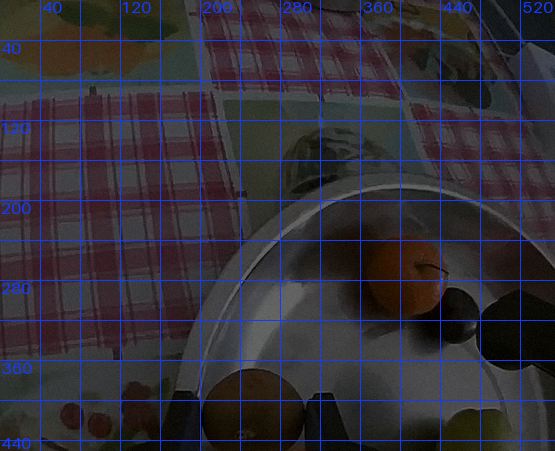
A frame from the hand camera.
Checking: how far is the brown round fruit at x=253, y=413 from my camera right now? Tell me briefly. Around 109 millimetres.
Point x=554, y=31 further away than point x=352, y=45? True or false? true
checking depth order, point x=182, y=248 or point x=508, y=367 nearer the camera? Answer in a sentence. Point x=508, y=367 is closer to the camera.
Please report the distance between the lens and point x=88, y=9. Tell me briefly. Approximately 240 millimetres.
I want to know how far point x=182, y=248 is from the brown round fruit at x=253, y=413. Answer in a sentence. The distance is about 101 millimetres.
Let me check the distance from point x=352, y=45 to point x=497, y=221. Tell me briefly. Estimated: 149 millimetres.
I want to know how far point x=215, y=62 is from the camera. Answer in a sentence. That's 249 millimetres.
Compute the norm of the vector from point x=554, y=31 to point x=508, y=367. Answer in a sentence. It's about 486 millimetres.
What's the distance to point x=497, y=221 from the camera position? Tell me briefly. About 227 millimetres from the camera.
